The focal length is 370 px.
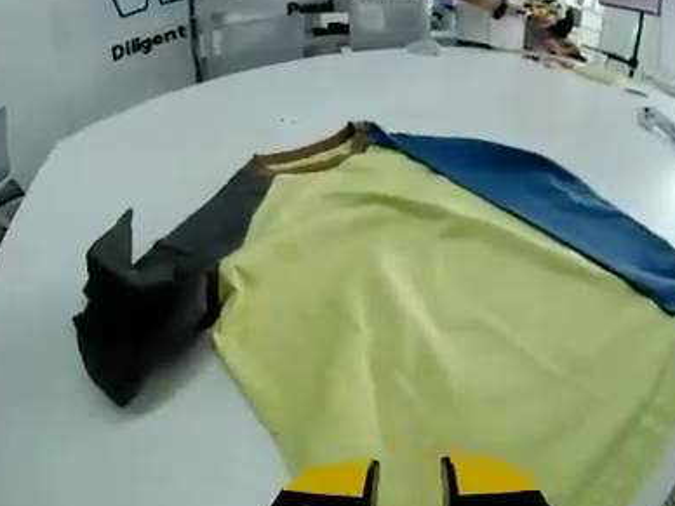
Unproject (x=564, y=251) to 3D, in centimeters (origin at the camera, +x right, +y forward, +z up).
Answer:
(17.5, 24.9, 0.5)

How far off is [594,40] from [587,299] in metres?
5.03

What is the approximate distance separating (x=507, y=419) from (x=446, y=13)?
11.519 feet

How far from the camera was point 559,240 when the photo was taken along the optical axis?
261 mm

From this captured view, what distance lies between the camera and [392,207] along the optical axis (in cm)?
30.1

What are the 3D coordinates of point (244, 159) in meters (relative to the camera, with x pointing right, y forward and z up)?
(-0.113, 0.423, 0.112)

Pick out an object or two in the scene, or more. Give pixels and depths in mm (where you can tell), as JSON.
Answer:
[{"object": "long-sleeved garment", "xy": [430, 296], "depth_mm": 224}, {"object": "blue panel", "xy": [569, 209], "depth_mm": 293}, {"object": "white table", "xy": [100, 470]}]

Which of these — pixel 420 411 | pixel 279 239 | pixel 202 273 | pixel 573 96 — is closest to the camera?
pixel 420 411

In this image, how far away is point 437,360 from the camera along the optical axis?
0.19 meters

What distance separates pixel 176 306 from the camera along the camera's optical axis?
0.697 ft

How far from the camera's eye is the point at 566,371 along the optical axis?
17.0 cm

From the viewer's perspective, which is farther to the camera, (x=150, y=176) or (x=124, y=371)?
(x=150, y=176)

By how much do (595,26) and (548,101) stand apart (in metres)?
4.46

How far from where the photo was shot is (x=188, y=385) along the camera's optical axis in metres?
0.19

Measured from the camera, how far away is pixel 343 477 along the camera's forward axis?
88 millimetres

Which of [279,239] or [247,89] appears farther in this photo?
[247,89]

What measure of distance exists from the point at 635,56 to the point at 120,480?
8.278ft

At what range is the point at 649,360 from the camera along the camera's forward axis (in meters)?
0.16
